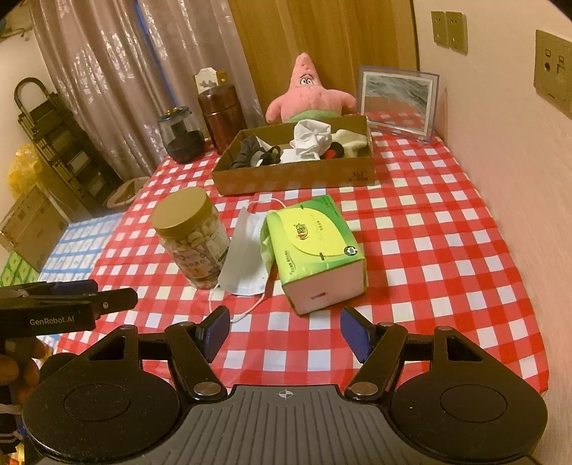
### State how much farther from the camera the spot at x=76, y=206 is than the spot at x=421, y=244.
128.6 cm

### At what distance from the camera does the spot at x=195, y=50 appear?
122.5 cm

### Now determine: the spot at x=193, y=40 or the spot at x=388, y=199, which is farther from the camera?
The spot at x=193, y=40

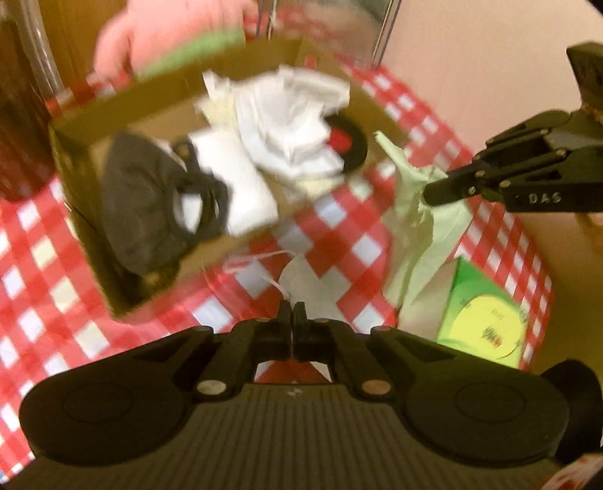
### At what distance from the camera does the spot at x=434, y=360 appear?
7.1 cm

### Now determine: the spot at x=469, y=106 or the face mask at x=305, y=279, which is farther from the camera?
The spot at x=469, y=106

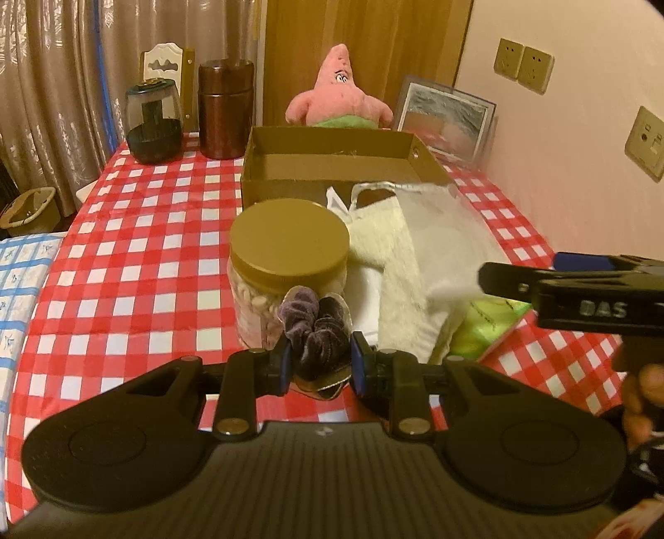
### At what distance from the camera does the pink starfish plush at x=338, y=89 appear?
54.9 cm

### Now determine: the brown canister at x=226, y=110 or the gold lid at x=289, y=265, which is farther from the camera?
The brown canister

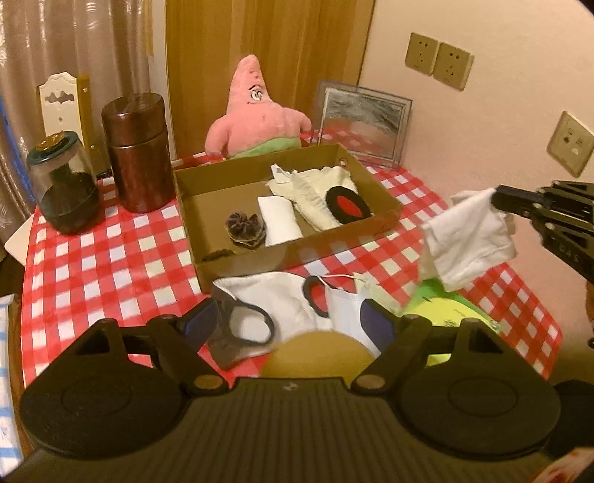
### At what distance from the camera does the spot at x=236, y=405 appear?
5.2 cm

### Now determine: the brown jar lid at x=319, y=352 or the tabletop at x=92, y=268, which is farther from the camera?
The tabletop

